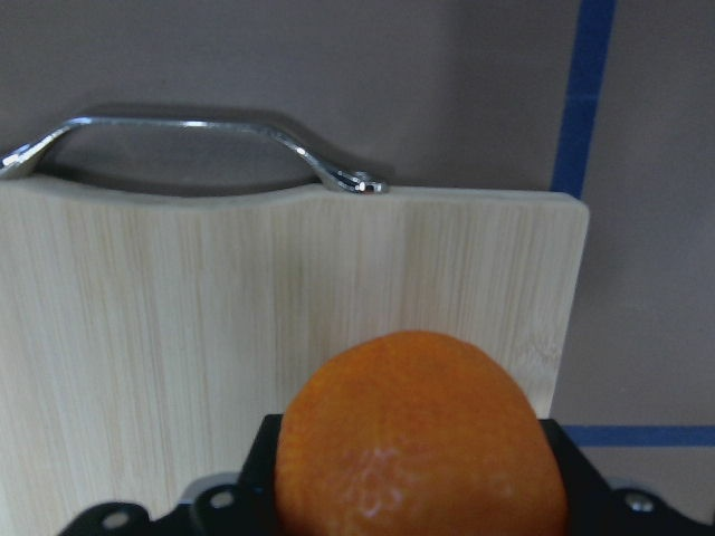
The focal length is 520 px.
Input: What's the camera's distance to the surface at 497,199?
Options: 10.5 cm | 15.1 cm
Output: 15.1 cm
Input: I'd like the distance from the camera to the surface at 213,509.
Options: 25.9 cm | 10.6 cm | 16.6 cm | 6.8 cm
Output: 10.6 cm
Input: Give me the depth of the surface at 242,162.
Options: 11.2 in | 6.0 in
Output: 6.0 in
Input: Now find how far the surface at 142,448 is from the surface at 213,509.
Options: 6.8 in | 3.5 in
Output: 3.5 in
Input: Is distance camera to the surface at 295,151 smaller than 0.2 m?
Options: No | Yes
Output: Yes
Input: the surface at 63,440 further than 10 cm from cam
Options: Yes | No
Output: Yes
